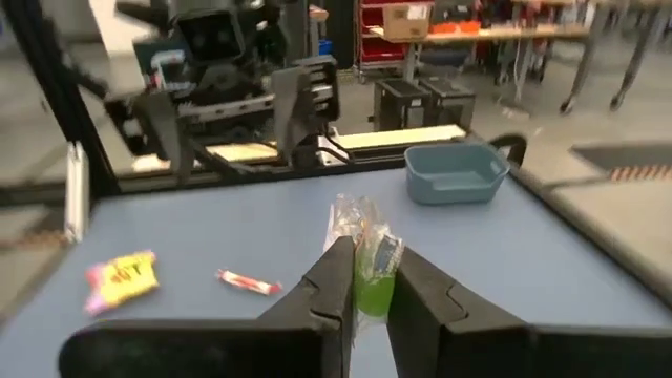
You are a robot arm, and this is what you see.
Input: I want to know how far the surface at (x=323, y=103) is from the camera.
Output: 29.8 cm
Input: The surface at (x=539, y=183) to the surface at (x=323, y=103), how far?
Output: 44.8 cm
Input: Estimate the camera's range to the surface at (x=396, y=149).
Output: 70.0 cm
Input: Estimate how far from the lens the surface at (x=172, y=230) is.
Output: 51.4 cm
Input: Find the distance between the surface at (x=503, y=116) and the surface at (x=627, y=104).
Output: 133.7 cm
